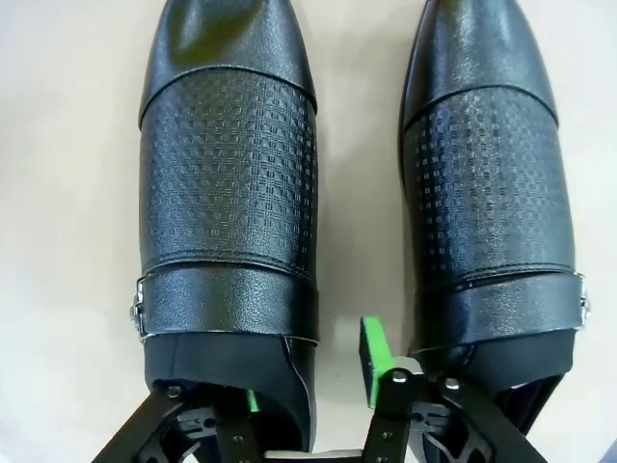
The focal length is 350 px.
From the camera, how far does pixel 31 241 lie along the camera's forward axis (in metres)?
0.194

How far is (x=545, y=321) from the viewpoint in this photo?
10.2 cm

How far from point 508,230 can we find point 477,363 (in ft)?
0.159

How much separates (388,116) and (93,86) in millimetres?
163

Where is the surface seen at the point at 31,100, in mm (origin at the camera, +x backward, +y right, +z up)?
(-160, -178, 88)

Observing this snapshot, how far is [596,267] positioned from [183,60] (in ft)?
0.902

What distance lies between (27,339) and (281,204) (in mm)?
284

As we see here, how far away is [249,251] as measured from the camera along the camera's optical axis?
10.6cm

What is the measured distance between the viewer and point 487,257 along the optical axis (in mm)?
113

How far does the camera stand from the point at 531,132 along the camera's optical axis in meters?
0.113

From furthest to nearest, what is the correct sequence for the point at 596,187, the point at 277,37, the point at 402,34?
the point at 596,187
the point at 402,34
the point at 277,37

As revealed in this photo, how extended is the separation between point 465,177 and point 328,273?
0.098 metres

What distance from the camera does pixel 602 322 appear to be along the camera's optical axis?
0.669 ft

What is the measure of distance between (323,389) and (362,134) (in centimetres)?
16.6

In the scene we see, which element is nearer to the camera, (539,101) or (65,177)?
(539,101)

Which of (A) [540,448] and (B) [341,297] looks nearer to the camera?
(B) [341,297]

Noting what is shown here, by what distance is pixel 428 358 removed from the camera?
123 millimetres

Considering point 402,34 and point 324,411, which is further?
point 324,411

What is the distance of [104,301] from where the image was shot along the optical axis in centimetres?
20.7

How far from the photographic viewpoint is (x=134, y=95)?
161 mm

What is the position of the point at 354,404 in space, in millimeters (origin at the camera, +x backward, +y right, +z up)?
(-229, 32, -119)

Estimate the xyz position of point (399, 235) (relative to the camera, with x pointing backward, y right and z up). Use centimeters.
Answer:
(-18.5, 4.8, 0.1)

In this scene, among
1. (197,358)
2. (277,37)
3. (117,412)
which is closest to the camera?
(197,358)
